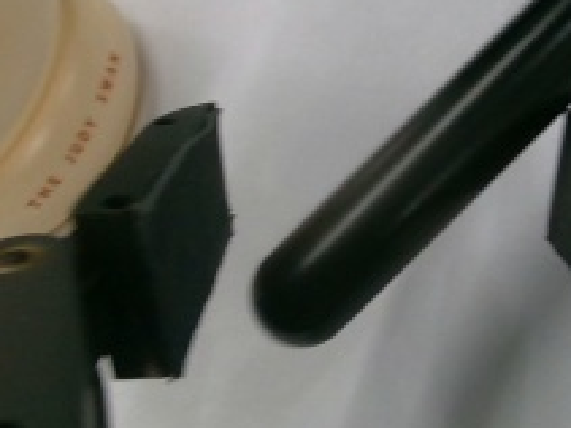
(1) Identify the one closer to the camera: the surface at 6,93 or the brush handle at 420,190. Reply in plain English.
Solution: When the surface at 6,93 and the brush handle at 420,190 are compared by distance to the camera, the closer is the brush handle at 420,190.
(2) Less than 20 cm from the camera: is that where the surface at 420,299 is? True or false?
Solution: true
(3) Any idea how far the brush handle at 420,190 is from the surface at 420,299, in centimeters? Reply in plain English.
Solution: The brush handle at 420,190 and the surface at 420,299 sit about 6.1 cm from each other.
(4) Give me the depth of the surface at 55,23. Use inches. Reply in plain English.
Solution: The surface at 55,23 appears at a camera distance of 6.9 in.
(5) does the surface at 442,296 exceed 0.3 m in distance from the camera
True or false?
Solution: false
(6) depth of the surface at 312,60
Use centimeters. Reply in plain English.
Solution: In this image, the depth of the surface at 312,60 is roughly 17.7 cm.
